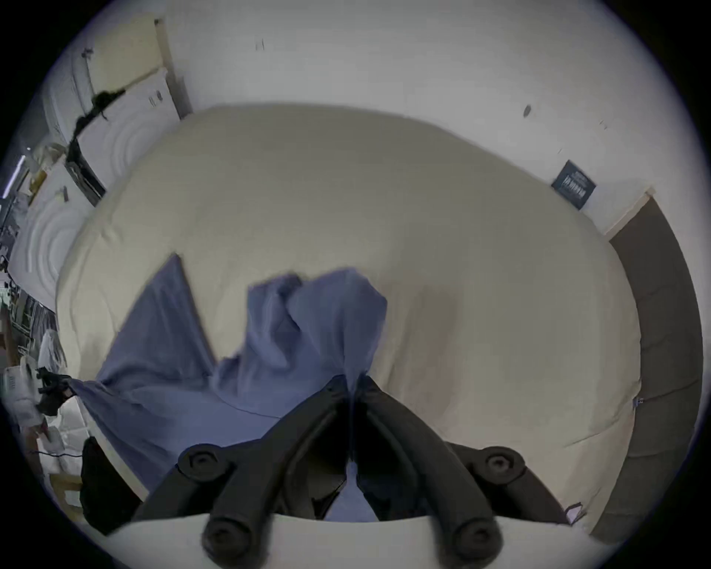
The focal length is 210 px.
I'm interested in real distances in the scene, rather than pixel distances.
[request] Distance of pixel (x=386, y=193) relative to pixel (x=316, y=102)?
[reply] 64.0 centimeters
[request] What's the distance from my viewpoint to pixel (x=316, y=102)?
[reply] 60.2 centimeters
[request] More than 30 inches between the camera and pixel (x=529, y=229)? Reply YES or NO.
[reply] NO
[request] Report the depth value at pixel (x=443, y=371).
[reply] 22.4 centimeters
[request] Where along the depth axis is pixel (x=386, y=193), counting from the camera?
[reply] 34.1 centimeters
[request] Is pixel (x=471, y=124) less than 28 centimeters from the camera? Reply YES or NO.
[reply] NO
